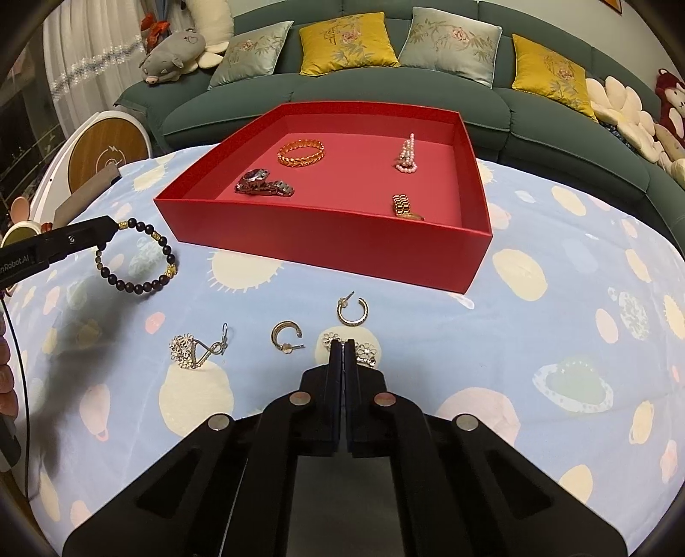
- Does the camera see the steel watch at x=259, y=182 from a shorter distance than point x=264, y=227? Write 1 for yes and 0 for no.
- 0
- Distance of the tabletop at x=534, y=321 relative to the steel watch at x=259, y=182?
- roughly 24.7 cm
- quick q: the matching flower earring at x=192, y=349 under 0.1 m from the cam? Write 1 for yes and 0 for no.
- 0
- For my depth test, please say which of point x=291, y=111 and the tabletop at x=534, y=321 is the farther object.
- The more distant is point x=291, y=111.
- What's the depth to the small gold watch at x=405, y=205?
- Estimated at 19.4 cm.
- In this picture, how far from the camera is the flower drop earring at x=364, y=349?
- Around 13.6 cm.
